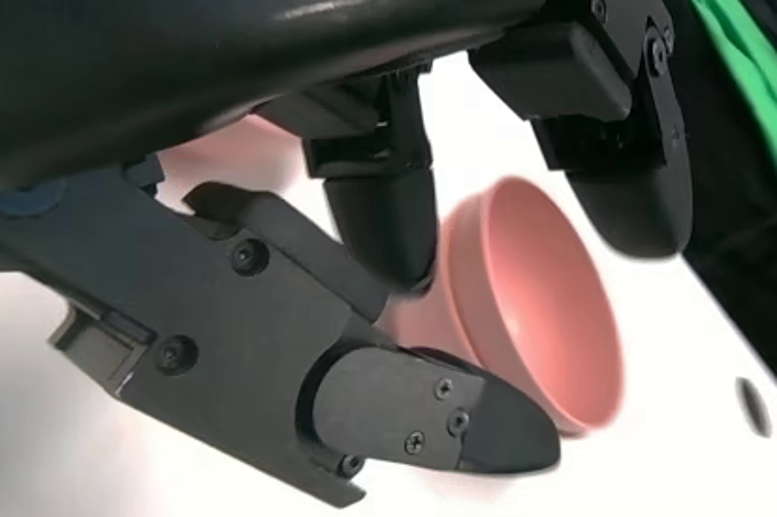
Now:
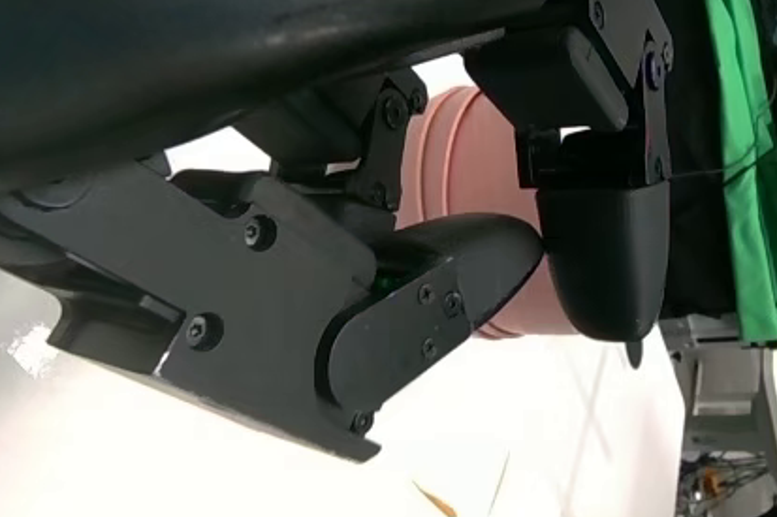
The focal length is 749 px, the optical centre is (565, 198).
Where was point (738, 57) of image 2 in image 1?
[772, 95]
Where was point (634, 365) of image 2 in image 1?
[764, 436]
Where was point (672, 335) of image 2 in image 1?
out of view
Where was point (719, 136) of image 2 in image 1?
out of view
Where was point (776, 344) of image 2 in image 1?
out of view
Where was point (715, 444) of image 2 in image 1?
out of view
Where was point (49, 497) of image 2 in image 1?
out of view
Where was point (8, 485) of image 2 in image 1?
out of view
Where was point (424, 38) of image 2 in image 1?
on the gripper
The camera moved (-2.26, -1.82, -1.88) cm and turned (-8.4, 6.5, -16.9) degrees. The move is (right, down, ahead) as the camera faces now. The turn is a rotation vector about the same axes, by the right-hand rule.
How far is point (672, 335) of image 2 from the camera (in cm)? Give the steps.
Match in image 1: out of view, so can't triangulate
Depth by eye ≈ 123.2 cm
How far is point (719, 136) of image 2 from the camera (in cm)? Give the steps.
Match in image 1: out of view, so can't triangulate
Depth by eye ≈ 102.7 cm
